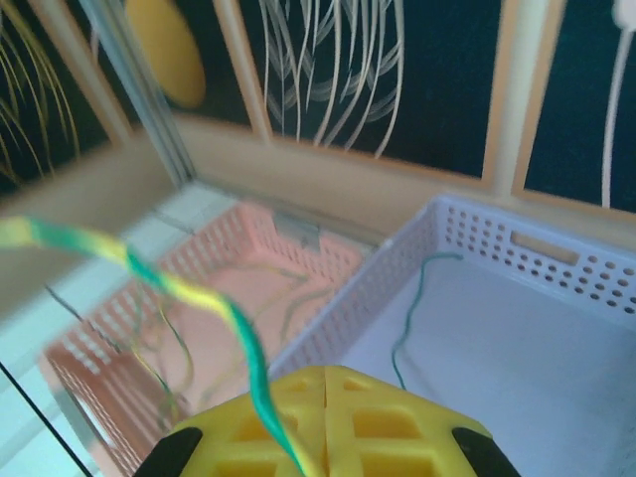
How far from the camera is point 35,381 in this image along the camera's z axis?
0.477m

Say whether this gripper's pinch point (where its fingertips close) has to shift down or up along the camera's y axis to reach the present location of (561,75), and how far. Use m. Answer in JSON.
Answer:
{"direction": "up", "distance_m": 0.171}

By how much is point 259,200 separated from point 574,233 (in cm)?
47.0

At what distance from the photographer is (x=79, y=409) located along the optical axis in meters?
0.341

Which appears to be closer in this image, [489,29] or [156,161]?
[489,29]

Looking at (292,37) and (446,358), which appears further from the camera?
(292,37)

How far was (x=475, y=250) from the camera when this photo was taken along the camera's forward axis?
1.543ft

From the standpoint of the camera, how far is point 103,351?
1.470 feet

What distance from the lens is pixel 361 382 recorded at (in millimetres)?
81

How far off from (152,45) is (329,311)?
53.0cm

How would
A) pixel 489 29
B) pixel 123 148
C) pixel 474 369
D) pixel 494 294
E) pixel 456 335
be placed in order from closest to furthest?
1. pixel 489 29
2. pixel 474 369
3. pixel 456 335
4. pixel 494 294
5. pixel 123 148

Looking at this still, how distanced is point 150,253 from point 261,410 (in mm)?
605

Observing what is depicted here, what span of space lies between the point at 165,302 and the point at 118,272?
15.9 centimetres

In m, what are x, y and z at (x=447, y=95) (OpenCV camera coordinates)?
(0.129, -0.146, 0.387)

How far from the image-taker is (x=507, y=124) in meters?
0.370

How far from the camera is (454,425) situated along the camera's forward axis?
0.063 metres

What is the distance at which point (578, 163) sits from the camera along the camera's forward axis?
1.162 ft

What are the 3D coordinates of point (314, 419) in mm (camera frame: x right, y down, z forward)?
(-1, 30, 66)

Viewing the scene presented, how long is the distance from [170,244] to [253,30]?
339 mm

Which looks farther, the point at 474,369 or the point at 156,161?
the point at 156,161

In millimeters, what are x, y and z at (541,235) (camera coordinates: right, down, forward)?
(230, -8, 401)

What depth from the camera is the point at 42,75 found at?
57.8 centimetres

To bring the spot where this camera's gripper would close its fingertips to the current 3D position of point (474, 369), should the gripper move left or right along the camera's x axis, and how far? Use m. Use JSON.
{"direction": "right", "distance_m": 0.153}

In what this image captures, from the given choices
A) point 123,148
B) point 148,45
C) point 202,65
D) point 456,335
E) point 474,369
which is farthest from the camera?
point 123,148

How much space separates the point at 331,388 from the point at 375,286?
13.84 inches

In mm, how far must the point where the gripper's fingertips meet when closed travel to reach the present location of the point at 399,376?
329

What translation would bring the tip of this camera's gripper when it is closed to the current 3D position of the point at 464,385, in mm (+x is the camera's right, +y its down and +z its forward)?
(140, 103, 285)
